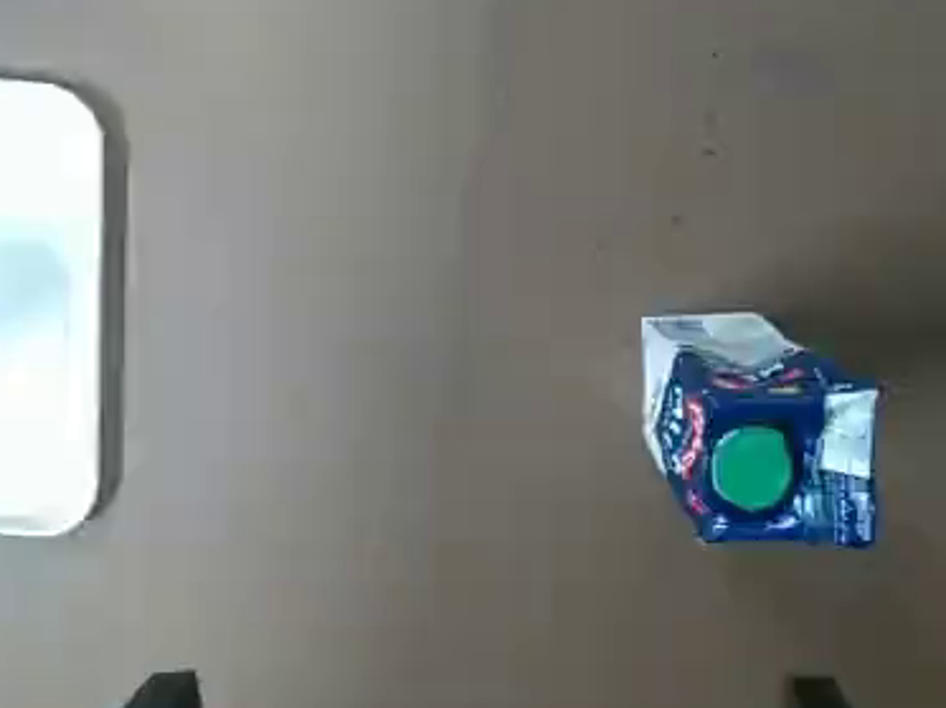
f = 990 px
How far left or right should I steer the arm to line up with the green cap?
[1] 8.9 centimetres to the left
[2] 8.9 centimetres to the right
Answer: 2
How far forward along the gripper's pointing direction does the green cap sit relative to the gripper's fingertips?
[1] 80.5 centimetres
[2] 24.8 centimetres
[3] 44.7 centimetres
Answer: 2
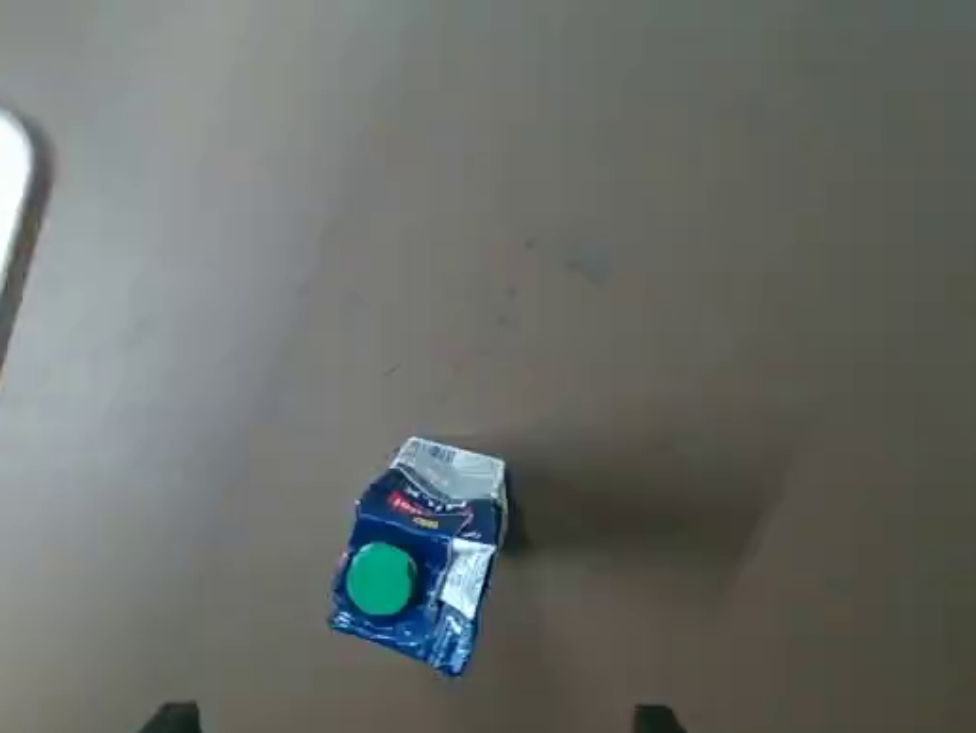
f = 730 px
How far left or right should I steer the arm to line up with the milk carton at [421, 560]?
Answer: 1.1 centimetres to the left
How far forward along the gripper's pointing direction does the milk carton sit relative to the gripper's fingertips?
[1] 18.7 centimetres
[2] 38.1 centimetres
[3] 77.8 centimetres
[4] 158.5 centimetres
Answer: 1
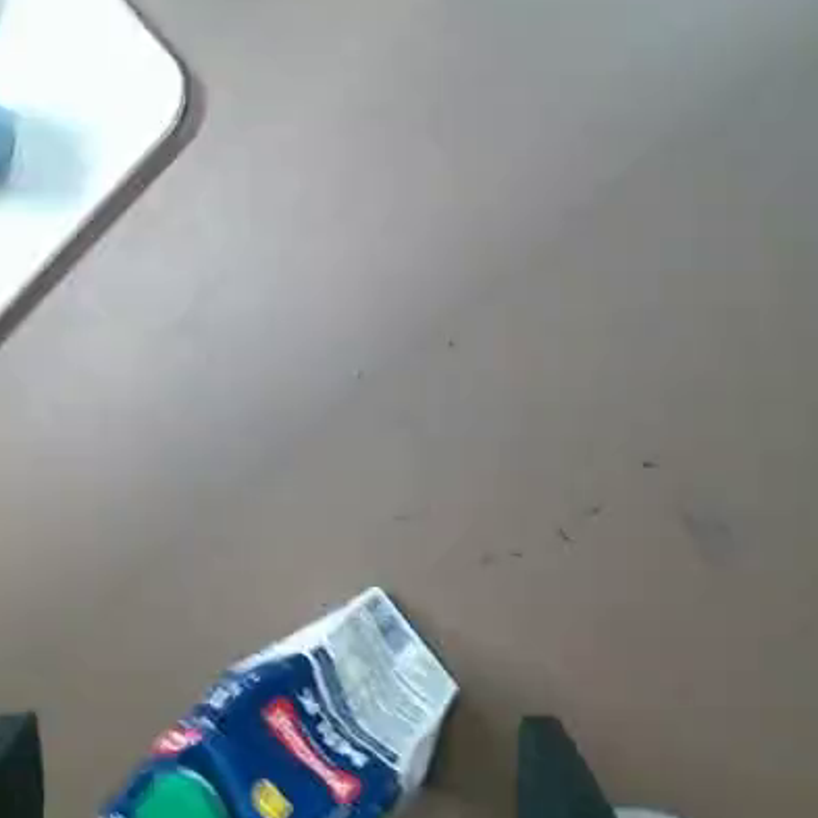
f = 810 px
How far left or right should I steer the arm to line up with the milk carton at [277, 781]?
Answer: 1.0 centimetres to the left
How far forward along the gripper's pointing direction does the milk carton sit relative to the gripper's fingertips?
[1] 1.1 centimetres
[2] 5.3 centimetres
[3] 11.5 centimetres
[4] 2.5 centimetres
Answer: 3
